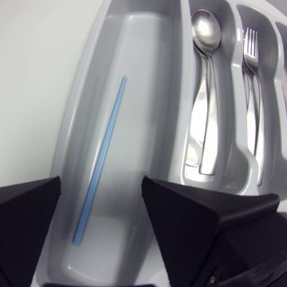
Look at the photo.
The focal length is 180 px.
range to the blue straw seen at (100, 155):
17 cm
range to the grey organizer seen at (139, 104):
18 cm
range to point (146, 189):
11 cm
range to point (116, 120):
18 cm
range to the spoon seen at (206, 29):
18 cm
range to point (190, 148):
17 cm
